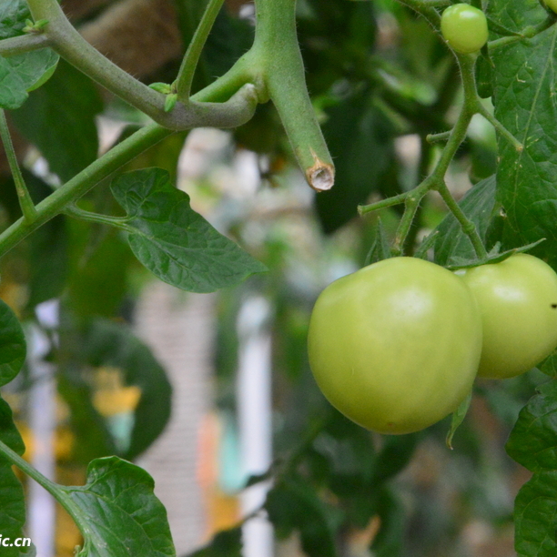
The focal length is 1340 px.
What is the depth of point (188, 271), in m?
0.486
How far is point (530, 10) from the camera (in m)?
0.475
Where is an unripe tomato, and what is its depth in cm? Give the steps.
Position in the image: (395, 344)
Endpoints: (330, 401), (464, 284)
Size in the image = √((464 − 330)² + (401 − 284)²) = 178 px
Actual size ≈ 6.0 cm
Distance from the camera = focal length × actual size ÷ size in the image = 1340 × 6.0 ÷ 178 = 45.2 cm
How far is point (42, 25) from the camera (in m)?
0.419
